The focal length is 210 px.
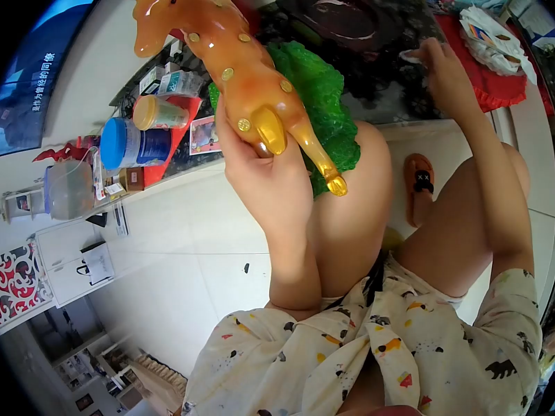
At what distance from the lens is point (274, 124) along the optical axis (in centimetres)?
13.0

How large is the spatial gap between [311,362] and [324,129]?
0.844 ft

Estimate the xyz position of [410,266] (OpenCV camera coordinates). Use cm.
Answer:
(27.9, 12.3, 37.4)

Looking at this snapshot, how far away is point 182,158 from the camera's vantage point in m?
0.500

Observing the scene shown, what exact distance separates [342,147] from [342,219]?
10.4cm

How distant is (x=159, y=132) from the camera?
1.518ft

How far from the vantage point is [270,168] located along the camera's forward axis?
172mm

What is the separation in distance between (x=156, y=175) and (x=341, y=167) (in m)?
0.541

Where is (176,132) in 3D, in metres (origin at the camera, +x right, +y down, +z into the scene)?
(-0.274, -0.201, 0.500)

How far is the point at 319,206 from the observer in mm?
293

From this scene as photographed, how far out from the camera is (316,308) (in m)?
0.361

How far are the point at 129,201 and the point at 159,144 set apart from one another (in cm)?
117.4

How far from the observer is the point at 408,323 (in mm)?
217

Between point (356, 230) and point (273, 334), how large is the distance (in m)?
0.192

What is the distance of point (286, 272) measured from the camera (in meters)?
0.238

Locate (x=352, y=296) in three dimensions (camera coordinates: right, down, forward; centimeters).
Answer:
(13.0, 15.6, 33.4)

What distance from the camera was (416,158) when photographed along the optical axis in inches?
23.89
